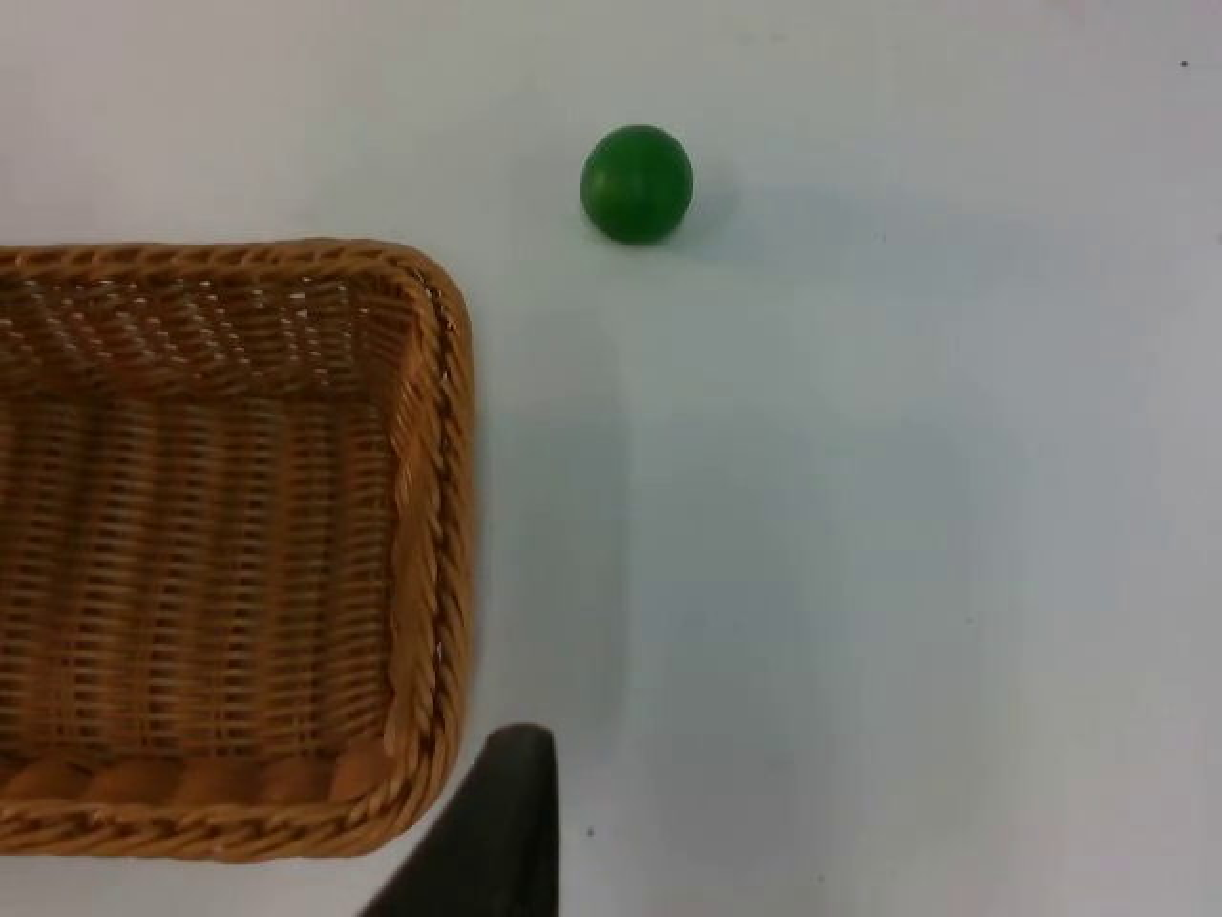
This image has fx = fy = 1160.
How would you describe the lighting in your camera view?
The lighting is rather dim, with soft shadows on the white surface.
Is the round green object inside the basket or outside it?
The round green object is outside the basket, resting on the white surface.
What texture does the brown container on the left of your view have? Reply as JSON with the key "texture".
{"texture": "woven"}
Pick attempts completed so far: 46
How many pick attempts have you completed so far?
46 pick attempts
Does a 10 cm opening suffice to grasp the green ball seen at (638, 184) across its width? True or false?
True
